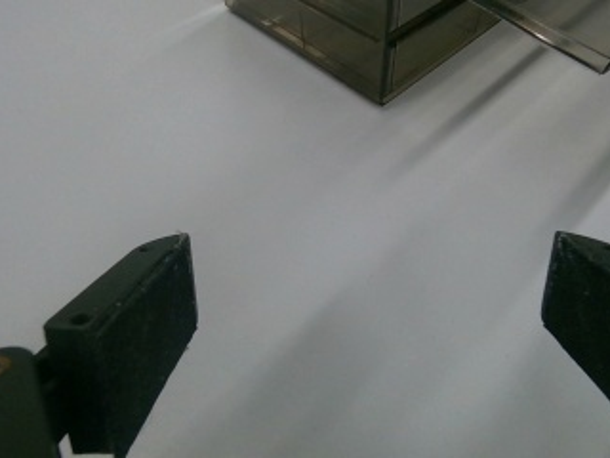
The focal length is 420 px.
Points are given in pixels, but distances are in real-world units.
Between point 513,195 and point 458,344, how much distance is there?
0.074 m

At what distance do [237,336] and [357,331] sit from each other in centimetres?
4.4

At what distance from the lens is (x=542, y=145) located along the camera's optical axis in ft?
0.623

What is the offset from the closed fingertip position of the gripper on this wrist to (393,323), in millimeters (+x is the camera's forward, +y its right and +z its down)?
(37, 17, 27)

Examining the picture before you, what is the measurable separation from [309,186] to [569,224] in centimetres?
11.1

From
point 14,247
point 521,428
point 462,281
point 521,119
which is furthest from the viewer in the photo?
point 521,119

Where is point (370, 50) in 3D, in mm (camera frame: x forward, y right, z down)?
(189, 30, -82)

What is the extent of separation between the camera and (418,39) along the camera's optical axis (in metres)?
0.194

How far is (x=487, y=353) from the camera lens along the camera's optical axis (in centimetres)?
14.1

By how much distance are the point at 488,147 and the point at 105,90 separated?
204 millimetres

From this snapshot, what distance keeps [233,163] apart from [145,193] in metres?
0.042

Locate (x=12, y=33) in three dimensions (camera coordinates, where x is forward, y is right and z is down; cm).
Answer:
(26.8, -18.4, -12.3)

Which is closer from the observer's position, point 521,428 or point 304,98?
point 521,428

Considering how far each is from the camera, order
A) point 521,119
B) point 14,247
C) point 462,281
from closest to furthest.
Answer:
point 462,281
point 14,247
point 521,119

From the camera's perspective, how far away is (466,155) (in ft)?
0.622

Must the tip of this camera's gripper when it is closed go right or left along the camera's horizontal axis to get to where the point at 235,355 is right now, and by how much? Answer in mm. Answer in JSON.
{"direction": "left", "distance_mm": 39}

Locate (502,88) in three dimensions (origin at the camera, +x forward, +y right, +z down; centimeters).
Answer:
(21.3, 10.4, -7.4)

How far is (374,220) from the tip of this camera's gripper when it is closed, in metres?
0.064

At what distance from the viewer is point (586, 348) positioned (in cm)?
8.1

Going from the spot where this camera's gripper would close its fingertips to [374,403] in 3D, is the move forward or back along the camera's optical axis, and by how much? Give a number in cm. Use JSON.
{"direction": "forward", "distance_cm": 2.3}

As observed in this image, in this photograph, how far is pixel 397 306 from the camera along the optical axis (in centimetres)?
15.3

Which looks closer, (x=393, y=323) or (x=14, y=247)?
(x=393, y=323)

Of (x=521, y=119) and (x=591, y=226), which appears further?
(x=521, y=119)

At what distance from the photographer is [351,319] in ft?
0.497

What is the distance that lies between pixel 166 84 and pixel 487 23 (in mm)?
185

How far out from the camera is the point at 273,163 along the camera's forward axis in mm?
195

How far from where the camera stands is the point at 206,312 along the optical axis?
157mm
